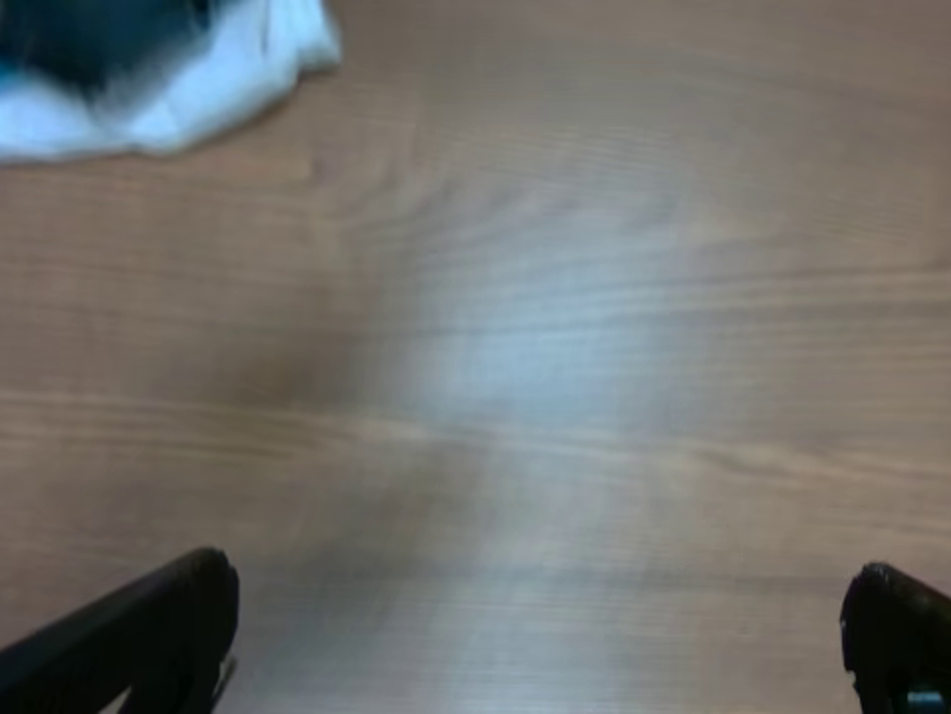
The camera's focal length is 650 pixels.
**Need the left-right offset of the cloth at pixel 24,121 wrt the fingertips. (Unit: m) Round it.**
Just about 0.22 m left.

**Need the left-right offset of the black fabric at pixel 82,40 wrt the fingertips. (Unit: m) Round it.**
Just about 0.17 m left.

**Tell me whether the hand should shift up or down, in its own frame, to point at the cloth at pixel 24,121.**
Shift up.

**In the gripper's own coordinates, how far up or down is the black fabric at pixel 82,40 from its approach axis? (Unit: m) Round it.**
It's 0.07 m up in the gripper's frame.

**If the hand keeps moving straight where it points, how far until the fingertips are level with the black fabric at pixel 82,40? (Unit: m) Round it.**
Estimated 0.19 m.

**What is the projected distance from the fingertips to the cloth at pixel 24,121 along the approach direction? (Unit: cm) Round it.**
Around 21 cm forward.

